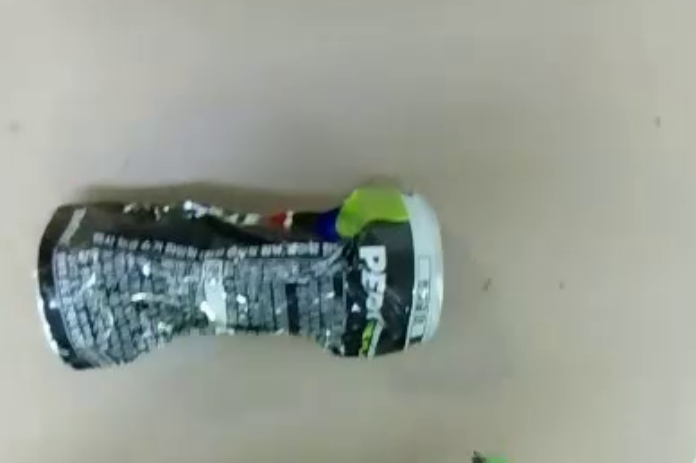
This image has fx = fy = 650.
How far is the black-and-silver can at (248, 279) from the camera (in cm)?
20.3
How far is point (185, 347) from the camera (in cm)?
26.0
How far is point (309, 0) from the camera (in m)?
0.221
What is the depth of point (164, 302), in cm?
20.4
